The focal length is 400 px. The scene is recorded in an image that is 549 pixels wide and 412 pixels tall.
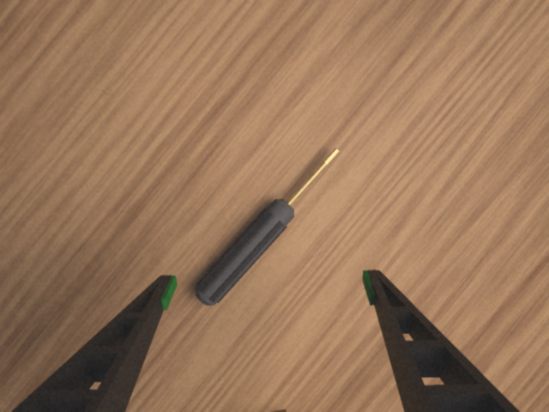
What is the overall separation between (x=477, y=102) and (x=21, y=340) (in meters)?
0.296

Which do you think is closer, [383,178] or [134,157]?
[134,157]

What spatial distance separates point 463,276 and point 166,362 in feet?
0.624

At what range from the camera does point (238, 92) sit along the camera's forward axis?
0.726 feet

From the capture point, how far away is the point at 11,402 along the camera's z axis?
0.224 m

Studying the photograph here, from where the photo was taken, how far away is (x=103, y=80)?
21.1cm

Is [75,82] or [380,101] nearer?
[75,82]

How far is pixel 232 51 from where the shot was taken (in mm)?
218

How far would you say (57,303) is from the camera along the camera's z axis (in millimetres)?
221

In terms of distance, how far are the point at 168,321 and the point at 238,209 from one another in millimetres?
76

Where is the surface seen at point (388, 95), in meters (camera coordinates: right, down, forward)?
(0.066, -0.064, 0.234)

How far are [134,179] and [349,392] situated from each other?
0.606 ft

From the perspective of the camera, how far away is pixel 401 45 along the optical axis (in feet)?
0.758

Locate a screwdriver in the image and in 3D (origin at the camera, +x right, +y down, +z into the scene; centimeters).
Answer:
[251,245], at (-1.2, 2.1, 21.7)

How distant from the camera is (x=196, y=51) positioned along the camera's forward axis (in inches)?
8.49

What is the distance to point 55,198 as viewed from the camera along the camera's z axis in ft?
0.703

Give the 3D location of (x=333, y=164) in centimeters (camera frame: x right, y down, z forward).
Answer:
(3.4, -2.4, 23.4)

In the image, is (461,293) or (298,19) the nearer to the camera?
(298,19)
